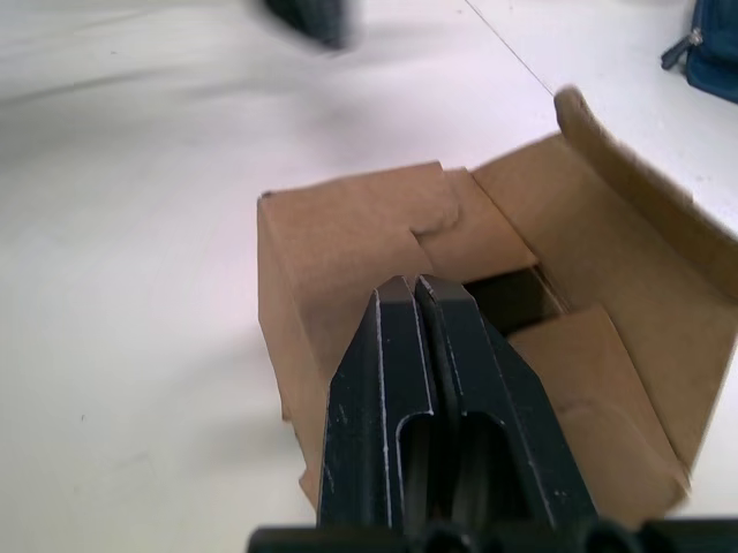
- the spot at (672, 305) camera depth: 9 centimeters.
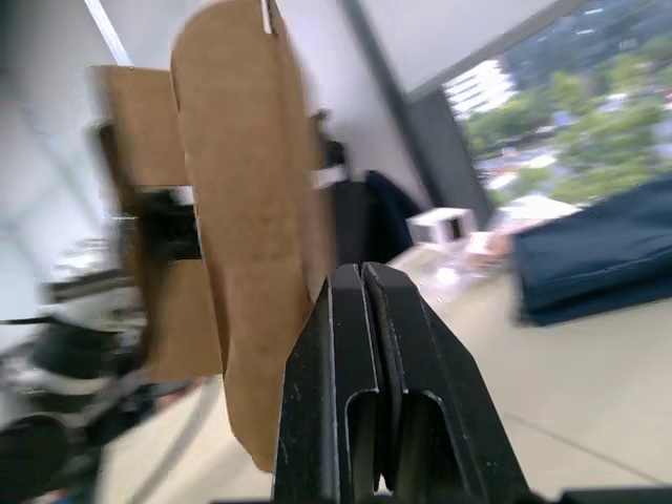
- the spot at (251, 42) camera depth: 10 centimeters.
